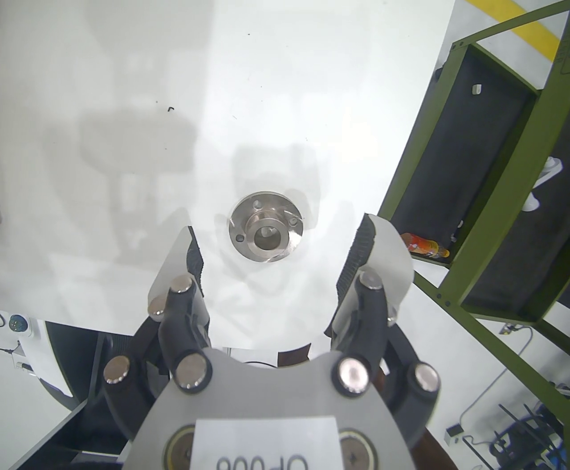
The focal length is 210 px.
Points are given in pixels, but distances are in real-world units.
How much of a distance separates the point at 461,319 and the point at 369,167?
47.3cm

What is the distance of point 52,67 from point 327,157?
0.185 meters

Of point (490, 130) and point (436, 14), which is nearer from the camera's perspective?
point (436, 14)

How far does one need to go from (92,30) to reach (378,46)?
0.577ft

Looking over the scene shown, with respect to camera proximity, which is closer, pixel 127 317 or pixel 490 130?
pixel 127 317

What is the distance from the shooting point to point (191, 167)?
14.8cm

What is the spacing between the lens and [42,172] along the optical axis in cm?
13.9

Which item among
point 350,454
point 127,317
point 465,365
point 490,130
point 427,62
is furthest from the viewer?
point 465,365

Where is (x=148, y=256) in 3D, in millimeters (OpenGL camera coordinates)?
(-104, -24, -170)

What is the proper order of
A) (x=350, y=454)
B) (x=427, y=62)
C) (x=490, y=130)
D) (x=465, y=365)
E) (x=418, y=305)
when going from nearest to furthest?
(x=350, y=454) → (x=427, y=62) → (x=490, y=130) → (x=418, y=305) → (x=465, y=365)

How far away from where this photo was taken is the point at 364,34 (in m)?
0.128

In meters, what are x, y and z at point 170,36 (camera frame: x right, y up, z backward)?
(-0.063, 0.112, -0.119)

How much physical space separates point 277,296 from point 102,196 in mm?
158

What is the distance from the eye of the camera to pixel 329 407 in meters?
0.050

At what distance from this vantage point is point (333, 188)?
0.164m

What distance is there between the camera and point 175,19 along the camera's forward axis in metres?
0.116

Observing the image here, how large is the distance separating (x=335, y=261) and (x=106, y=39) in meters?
0.220

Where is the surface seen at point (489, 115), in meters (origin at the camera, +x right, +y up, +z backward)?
(0.679, 0.359, -0.624)

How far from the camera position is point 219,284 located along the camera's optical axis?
0.185 m

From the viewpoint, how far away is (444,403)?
56.81 inches

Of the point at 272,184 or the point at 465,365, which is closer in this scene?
the point at 272,184

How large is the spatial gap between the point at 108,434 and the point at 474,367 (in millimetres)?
2014

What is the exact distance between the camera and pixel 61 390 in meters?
0.593
